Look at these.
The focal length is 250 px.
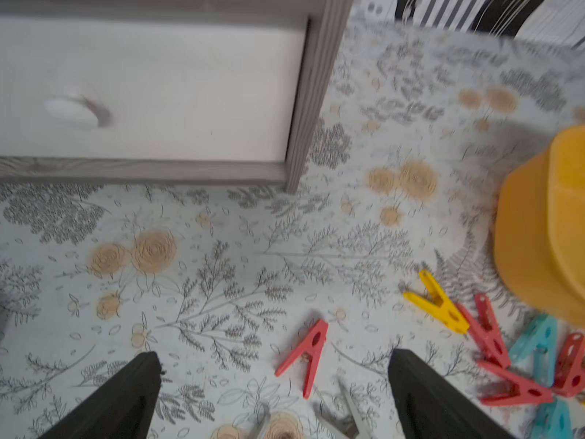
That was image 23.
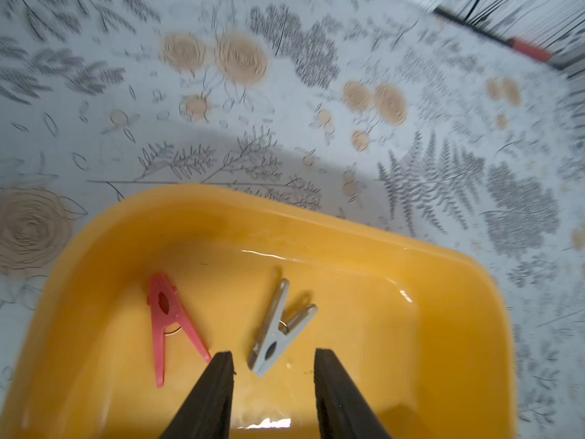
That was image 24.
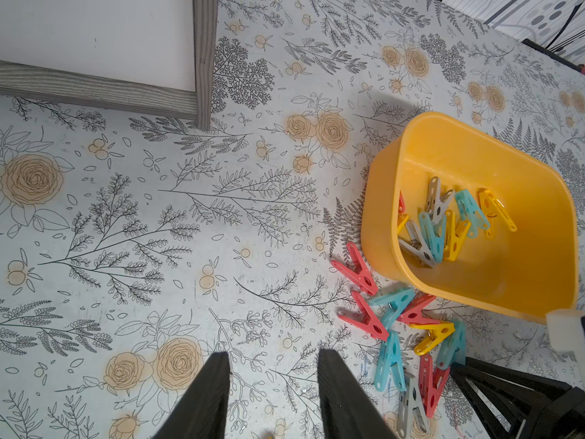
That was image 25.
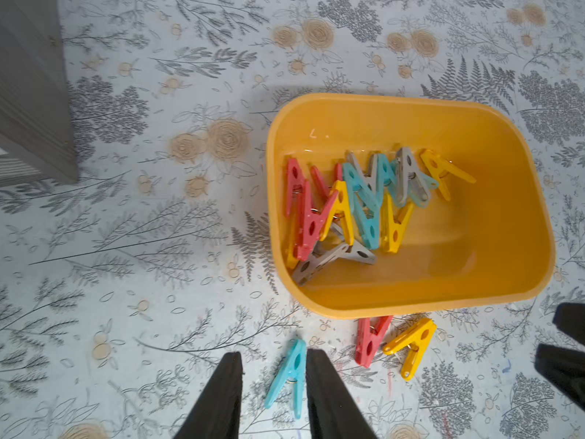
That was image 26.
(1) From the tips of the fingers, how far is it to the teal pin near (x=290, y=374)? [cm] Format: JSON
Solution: {"value_cm": 13.5}
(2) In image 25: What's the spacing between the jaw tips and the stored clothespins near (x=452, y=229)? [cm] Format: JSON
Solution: {"value_cm": 28.2}
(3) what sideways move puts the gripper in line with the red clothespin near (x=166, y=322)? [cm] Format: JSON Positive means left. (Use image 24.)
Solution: {"left_cm": 5.7}
